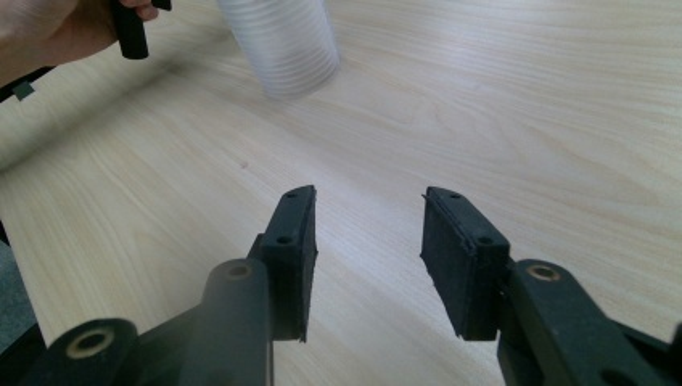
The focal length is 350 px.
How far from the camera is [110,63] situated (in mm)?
412

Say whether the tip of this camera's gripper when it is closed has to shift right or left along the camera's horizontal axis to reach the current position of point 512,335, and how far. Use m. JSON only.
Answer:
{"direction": "right", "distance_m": 0.026}

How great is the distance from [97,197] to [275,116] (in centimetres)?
15.0

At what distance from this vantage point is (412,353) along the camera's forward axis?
143 millimetres

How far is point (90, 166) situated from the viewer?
29.2 cm

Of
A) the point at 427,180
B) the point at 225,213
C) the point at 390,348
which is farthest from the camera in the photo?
the point at 225,213

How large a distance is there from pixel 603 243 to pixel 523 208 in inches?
1.35

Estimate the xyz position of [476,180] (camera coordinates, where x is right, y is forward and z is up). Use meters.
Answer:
(0.071, 0.182, 0.006)

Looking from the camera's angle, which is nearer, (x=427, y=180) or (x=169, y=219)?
(x=427, y=180)

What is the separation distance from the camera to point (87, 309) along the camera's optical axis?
0.20 metres

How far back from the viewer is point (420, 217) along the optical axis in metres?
0.18

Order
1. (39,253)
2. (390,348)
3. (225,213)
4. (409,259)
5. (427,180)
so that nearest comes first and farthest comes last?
(390,348)
(409,259)
(427,180)
(225,213)
(39,253)

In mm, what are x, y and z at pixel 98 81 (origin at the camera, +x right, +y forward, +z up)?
(-271, 390, 125)

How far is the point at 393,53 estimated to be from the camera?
0.878 feet

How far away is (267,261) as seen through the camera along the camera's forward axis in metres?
0.07

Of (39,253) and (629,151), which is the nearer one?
(629,151)

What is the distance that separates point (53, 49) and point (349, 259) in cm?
30.6

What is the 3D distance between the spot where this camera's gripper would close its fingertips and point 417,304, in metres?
0.07

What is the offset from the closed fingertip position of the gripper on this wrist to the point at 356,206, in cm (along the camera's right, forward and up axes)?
(0.0, 8.2, -0.1)

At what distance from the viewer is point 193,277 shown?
196mm

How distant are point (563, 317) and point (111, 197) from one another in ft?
0.95

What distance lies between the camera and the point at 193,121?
0.948 ft

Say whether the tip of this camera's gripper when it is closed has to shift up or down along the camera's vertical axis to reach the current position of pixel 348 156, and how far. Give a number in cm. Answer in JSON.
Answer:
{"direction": "up", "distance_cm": 2.9}

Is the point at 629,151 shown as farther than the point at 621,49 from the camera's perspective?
No

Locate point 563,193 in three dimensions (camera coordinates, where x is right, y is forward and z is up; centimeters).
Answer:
(10.6, 16.5, -0.1)

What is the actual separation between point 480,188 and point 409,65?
120 millimetres

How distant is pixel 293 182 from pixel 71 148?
0.24 meters
